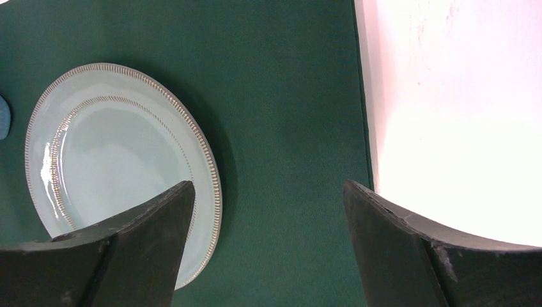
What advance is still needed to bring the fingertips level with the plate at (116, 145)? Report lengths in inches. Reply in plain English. Counting only the direction the gripper points, the plate is ahead of the jaw tips by 3.5 inches.
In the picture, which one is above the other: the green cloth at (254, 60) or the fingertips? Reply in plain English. The green cloth at (254, 60) appears above the fingertips in the picture.
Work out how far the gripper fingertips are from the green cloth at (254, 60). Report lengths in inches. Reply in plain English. The straight-line distance between the gripper tips and the green cloth is 4.3 inches.
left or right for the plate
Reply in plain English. Compared with the jaws, the plate is off to the left.
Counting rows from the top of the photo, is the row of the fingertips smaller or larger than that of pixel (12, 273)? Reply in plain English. The row number is smaller for the fingertips.
